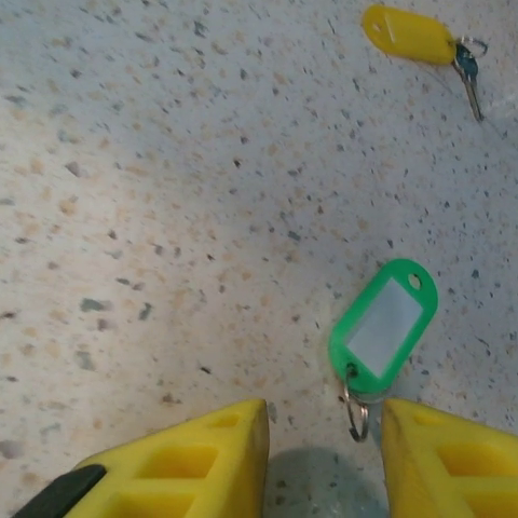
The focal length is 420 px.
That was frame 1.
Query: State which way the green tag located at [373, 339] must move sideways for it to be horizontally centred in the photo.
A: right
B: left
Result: B: left
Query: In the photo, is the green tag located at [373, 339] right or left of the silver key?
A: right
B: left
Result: B: left
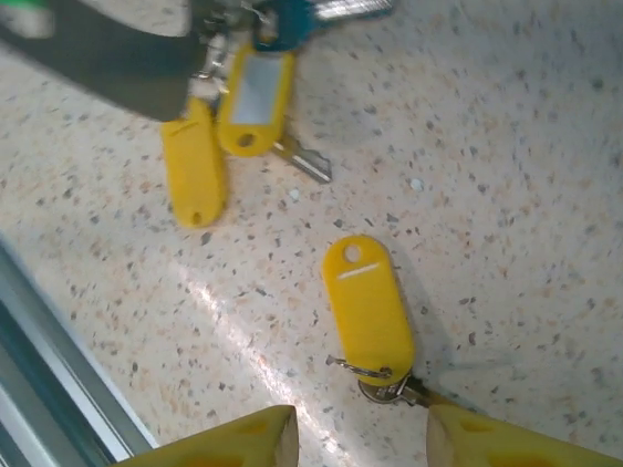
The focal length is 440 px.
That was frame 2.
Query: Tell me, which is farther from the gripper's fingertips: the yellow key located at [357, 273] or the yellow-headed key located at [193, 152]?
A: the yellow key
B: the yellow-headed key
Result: B: the yellow-headed key
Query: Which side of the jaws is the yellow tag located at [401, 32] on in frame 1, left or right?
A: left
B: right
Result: B: right
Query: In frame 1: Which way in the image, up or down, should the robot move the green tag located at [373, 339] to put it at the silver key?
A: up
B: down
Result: A: up
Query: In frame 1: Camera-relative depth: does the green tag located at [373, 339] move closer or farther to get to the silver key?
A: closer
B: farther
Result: B: farther
